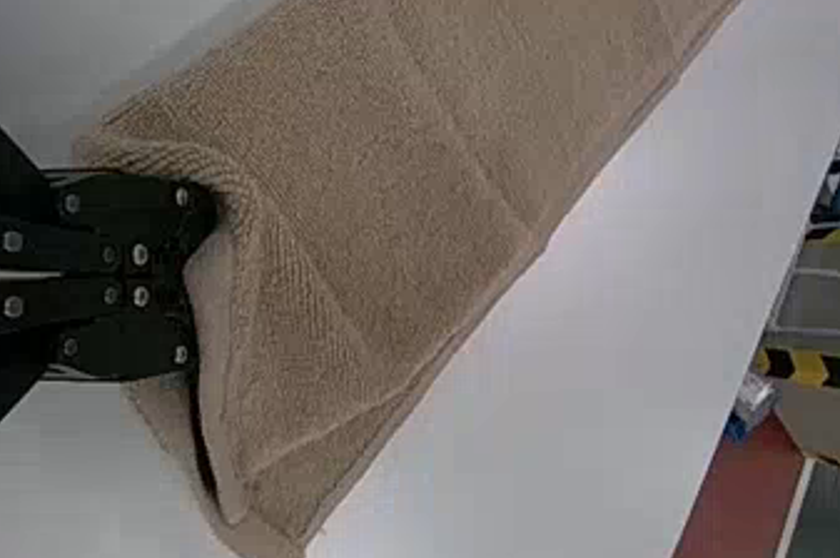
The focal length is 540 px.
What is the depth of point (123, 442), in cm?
18.8
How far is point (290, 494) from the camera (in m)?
0.218
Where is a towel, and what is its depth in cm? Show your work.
Location: (400, 128)
Edge pixels: (215, 47), (513, 278)
Apparent span = sqrt((513 - 215)^2 + (278 - 47)^2) = 377 px
Physical span ≈ 17.2 cm
Distance = focal length * physical span / apparent span = 540 * 17.2 / 377 = 24.6 cm
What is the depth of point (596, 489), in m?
0.333
